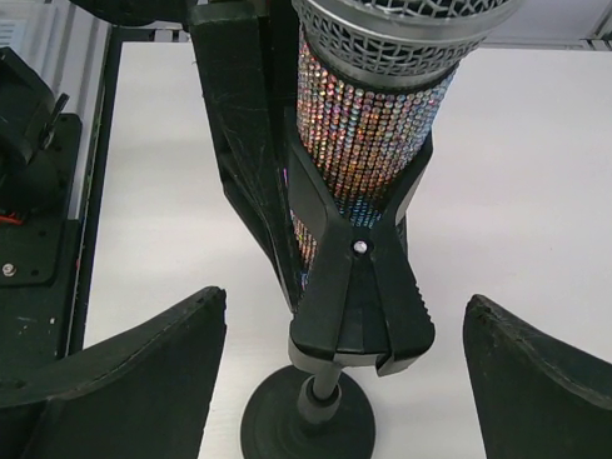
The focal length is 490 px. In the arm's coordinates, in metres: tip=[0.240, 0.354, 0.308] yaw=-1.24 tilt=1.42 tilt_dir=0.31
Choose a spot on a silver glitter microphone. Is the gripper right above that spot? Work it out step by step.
Silver glitter microphone: at (392, 14)
Going straight down, the gripper lands at: (341, 303)
Offset right in the image ≈ -0.003 m
Offset up in the image ≈ 0.017 m
Image right, in the arm's axes = (cos(yaw), sin(yaw)) = (cos(-1.24), sin(-1.24)) = (0.325, -0.946)
Image up, in the arm's axes = (-sin(yaw), cos(yaw)) = (0.946, 0.325)
Move = offset right × image right + offset up × image up = -0.003 × (0.325, -0.946) + 0.017 × (0.946, 0.325) = (0.015, 0.008) m
Goal = tip + move = (0.240, 0.354) + (0.015, 0.008) = (0.255, 0.362) m
Distance to move = √(0.015² + 0.008²) = 0.017 m
Lined up (within 0.02 m)? 0.017 < 0.02, so yes
